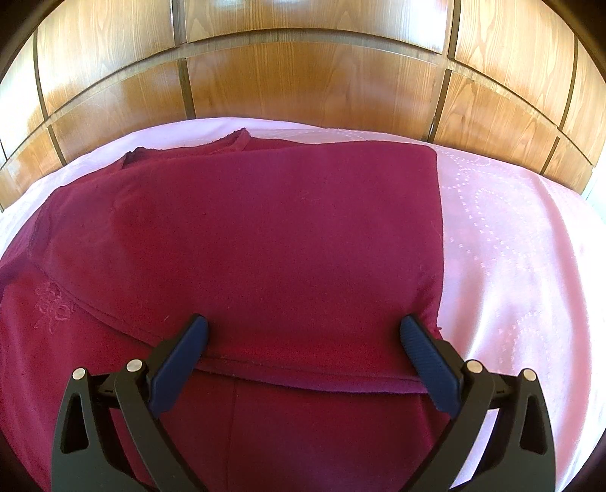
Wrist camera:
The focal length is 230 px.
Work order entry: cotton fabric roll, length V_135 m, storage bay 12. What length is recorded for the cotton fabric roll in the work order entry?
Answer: The recorded length is V_135 m.
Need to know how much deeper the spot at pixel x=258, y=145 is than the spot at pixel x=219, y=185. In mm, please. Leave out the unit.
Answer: 57
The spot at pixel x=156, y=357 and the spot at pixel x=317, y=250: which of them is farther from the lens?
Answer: spot at pixel x=317, y=250
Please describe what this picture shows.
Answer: Two gripper fingers with dark blue pads are positioned at a folded dark red fabric item lying on a light pink cloth, with a wood-grain paneled surface behind it.
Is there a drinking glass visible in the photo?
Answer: No, there is not.
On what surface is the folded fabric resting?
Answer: A light pink cloth.
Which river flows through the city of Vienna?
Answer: The Danube flows through Vienna.
